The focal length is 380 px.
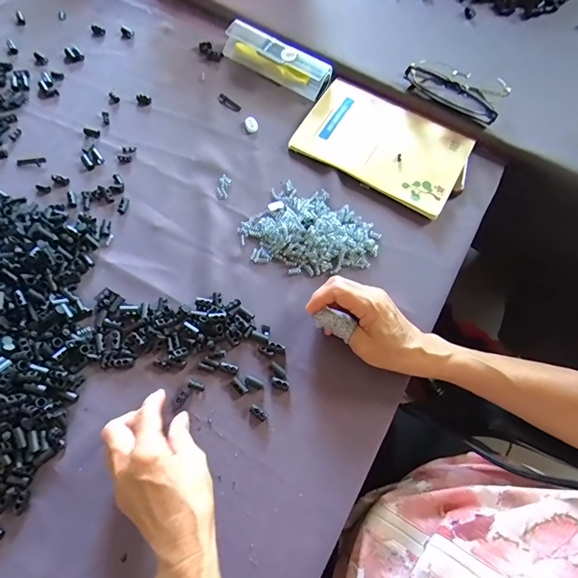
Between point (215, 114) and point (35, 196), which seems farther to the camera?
point (215, 114)

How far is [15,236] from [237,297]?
0.787ft

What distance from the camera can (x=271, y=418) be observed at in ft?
1.202

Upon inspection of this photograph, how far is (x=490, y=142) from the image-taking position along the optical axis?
19.75 inches

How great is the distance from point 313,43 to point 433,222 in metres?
0.363

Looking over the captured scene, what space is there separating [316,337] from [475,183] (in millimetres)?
302

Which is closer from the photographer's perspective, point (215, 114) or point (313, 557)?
point (313, 557)

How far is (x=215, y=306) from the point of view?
1.299 feet

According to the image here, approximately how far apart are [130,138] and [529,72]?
0.636m

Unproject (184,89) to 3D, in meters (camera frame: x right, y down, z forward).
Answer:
(-0.146, -0.278, 0.524)

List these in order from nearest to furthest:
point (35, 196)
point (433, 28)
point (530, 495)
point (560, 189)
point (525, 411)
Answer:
1. point (530, 495)
2. point (525, 411)
3. point (35, 196)
4. point (560, 189)
5. point (433, 28)

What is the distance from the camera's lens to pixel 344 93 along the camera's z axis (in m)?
0.518

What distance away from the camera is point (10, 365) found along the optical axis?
13.43 inches

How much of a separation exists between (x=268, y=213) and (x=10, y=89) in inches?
15.28

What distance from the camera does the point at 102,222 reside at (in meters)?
0.431

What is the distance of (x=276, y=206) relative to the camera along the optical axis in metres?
0.454

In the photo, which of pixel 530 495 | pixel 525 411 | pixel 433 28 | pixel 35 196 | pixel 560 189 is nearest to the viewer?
pixel 530 495

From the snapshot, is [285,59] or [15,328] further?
[285,59]

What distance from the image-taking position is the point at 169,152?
48.1 centimetres

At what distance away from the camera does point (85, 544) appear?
0.319 m

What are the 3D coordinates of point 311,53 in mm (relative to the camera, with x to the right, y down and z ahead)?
(31, -324, 518)

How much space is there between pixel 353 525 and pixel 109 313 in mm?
349

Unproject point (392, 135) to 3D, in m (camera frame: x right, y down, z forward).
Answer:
(0.138, -0.204, 0.499)
